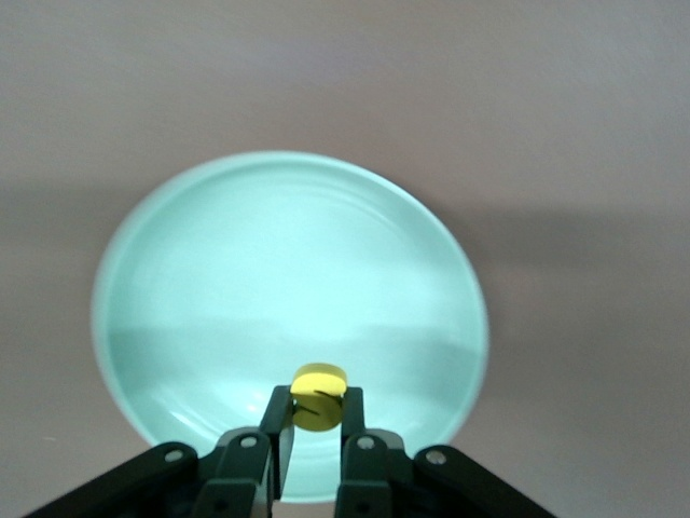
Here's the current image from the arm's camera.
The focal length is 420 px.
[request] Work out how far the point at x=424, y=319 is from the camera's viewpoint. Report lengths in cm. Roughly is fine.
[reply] 23 centimetres
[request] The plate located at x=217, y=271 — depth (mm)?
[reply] 223 millimetres
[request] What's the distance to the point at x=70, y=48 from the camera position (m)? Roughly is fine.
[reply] 0.20 metres
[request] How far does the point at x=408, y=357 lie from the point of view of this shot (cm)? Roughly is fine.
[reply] 24 centimetres
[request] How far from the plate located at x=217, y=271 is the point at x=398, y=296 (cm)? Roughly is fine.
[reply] 10 centimetres
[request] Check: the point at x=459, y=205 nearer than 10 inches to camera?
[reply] yes
